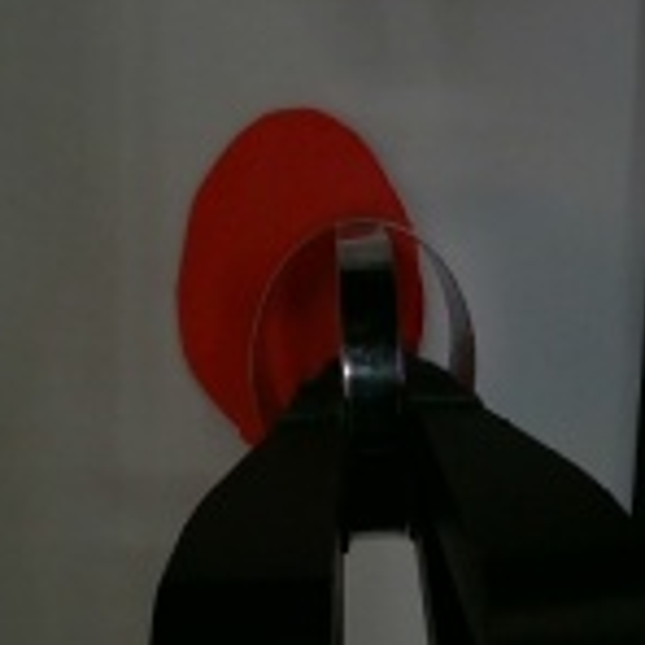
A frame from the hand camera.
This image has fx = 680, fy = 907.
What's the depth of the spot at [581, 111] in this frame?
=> 8.3 inches.
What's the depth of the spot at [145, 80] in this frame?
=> 8.1 inches.
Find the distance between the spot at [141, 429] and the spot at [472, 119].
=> 5.0 inches.
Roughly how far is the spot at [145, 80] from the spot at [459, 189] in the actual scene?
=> 3.9 inches.
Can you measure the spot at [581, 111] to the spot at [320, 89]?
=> 3.2 inches.
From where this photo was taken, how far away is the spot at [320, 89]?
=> 8.2 inches.
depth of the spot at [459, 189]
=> 8.4 inches.
